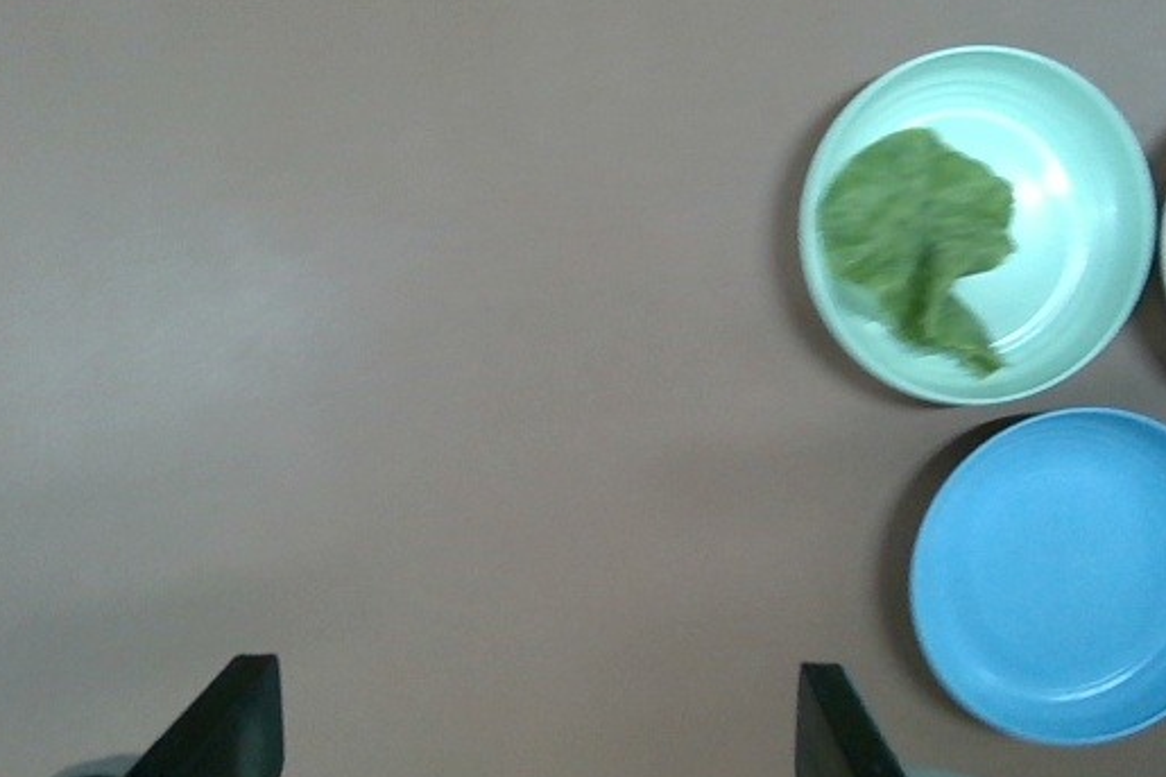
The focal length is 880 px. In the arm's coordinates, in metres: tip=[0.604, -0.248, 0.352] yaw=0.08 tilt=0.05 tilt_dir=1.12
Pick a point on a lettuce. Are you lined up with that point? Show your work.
Lettuce: pixel (911, 225)
Where the gripper would land: (563, 454)
Offset right in the image: about 0.201 m
Offset up in the image: about 0.127 m
Image right, in the arm's axes = (cos(yaw), sin(yaw)) = (cos(0.08), sin(0.08)) = (0.997, 0.080)
Image up, in the arm's axes = (-sin(yaw), cos(yaw)) = (-0.080, 0.997)
Move = offset right * image right + offset up * image up = 0.201 * (0.997, 0.080) + 0.127 * (-0.080, 0.997) = (0.190, 0.143) m
New position = tip + move = (0.604, -0.248) + (0.190, 0.143) = (0.794, -0.105) m
Length of the move = sqrt(0.190^2 + 0.143^2) = 0.238 m
Lined up (within 0.02 m)? 0.238 >= 0.02, so no
